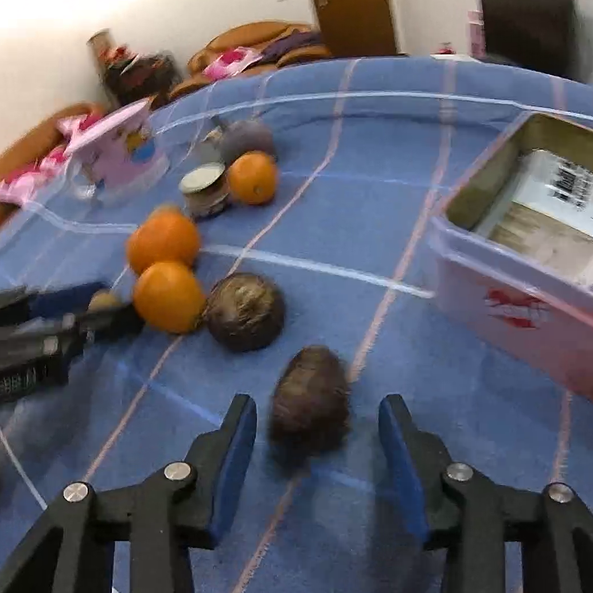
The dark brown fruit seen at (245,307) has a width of 36 mm.
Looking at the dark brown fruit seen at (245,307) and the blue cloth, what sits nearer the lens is the blue cloth.
